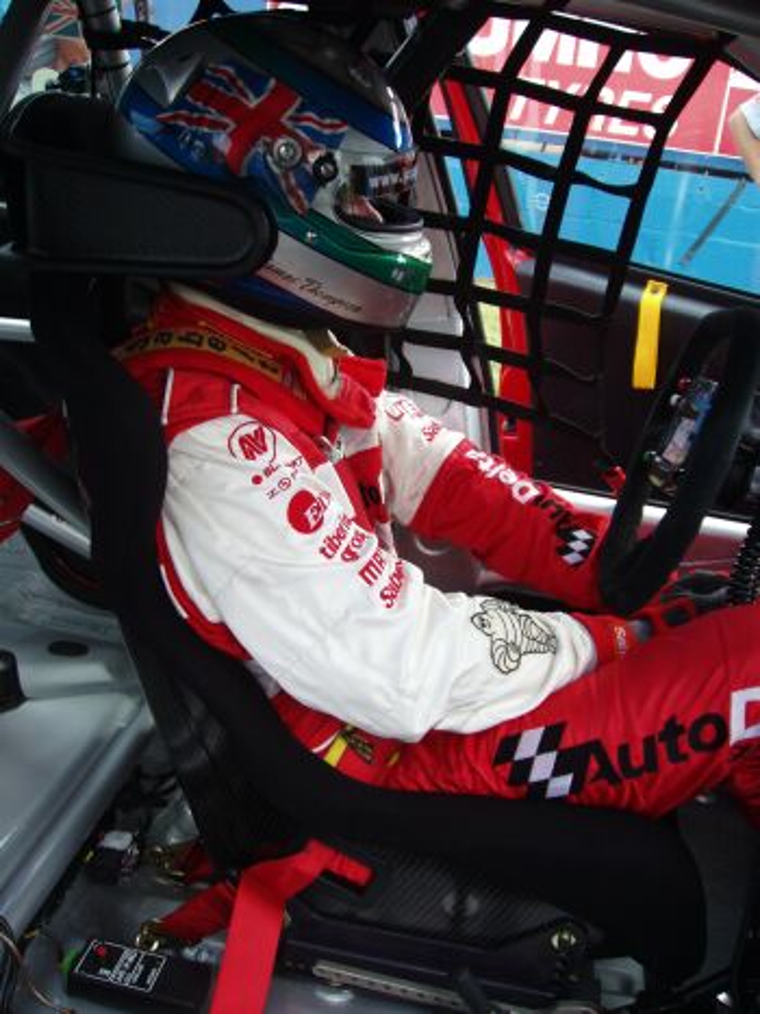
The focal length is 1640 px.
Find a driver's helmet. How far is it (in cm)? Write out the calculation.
Location: (294, 161)
Endpoints: (192, 27), (409, 313)
Size in pixels = √((409 - 192)² + (313 - 27)²) = 359 px
Physical size ≈ 32.7 cm
Depth = focal length × physical size / size in pixels = 1640 × 32.7 / 359 = 149.4 cm
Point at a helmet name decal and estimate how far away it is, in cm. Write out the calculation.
Location: (309, 287)
Endpoints: (263, 268), (359, 311)
Size in pixels = √((359 - 263)² + (311 - 268)²) = 105 px
Physical size ≈ 9.7 cm
Depth = focal length × physical size / size in pixels = 1640 × 9.7 / 105 = 151.5 cm
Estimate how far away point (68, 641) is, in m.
2.03
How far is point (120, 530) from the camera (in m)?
1.42
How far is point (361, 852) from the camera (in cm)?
150.7
